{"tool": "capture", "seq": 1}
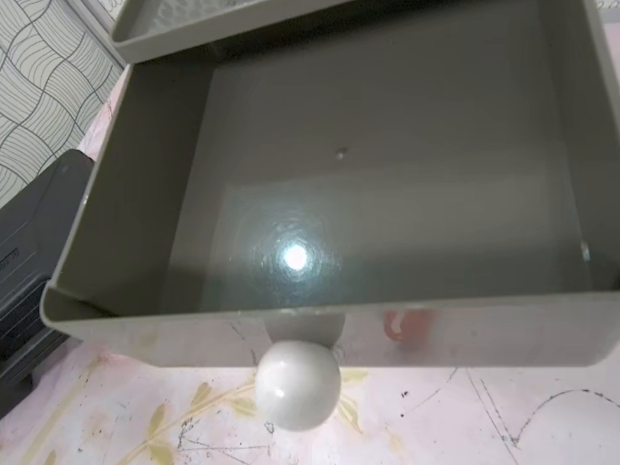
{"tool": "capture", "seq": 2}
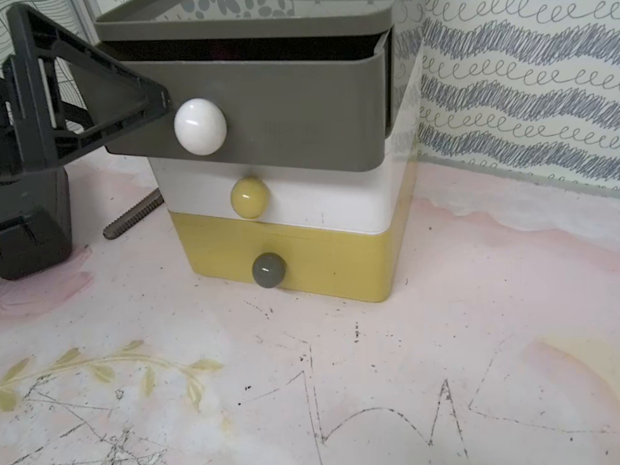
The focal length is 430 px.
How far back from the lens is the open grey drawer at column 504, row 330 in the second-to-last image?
0.115 m

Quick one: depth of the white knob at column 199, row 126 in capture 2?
0.263 m

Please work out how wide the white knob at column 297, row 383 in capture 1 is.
0.028 m

